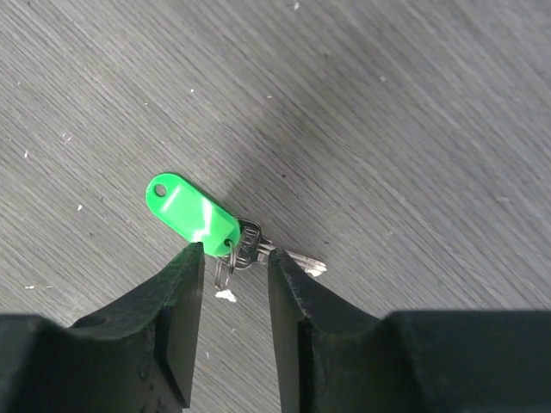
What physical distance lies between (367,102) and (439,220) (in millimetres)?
61

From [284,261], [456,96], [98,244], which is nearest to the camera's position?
[284,261]

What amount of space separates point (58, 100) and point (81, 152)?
25 millimetres

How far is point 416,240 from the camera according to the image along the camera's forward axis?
17.3 centimetres

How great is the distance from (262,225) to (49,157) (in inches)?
4.11

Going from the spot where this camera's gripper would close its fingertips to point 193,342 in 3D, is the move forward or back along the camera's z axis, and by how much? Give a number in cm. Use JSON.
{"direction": "back", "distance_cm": 2.4}

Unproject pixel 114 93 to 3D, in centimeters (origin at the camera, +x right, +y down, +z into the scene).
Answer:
(-7.0, -4.9, 15.7)

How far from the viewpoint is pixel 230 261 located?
0.176m

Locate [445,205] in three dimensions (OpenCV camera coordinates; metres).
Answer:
(0.073, 0.000, 0.168)

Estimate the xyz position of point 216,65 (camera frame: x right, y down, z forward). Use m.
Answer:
(-0.025, -0.058, 0.153)

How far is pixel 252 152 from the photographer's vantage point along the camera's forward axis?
0.163 m

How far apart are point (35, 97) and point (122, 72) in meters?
0.043

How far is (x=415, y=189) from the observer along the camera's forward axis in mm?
166

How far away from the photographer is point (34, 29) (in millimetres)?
150

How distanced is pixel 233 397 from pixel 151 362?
153 mm

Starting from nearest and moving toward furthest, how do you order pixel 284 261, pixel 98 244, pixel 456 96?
1. pixel 284 261
2. pixel 456 96
3. pixel 98 244

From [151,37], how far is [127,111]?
32mm

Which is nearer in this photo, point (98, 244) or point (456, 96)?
point (456, 96)

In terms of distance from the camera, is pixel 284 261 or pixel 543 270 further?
pixel 543 270

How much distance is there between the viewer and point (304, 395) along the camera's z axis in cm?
7.1

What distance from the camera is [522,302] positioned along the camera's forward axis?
180mm

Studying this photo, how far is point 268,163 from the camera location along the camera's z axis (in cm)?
16.4

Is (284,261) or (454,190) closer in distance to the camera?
(284,261)

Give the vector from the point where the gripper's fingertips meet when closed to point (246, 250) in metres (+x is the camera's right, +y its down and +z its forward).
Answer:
(0.003, 0.001, 0.025)

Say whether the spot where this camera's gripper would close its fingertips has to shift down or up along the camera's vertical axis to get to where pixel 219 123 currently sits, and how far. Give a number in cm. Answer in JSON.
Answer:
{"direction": "up", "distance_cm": 5.6}

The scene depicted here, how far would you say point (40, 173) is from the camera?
167 mm

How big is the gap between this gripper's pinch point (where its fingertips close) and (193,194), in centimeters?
3.7
